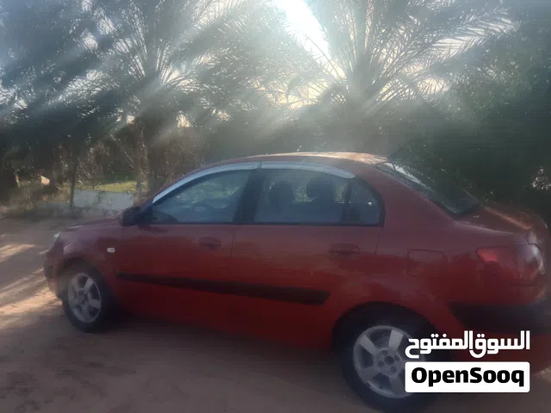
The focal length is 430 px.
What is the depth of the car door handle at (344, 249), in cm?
238.1
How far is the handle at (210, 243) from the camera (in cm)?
283.3
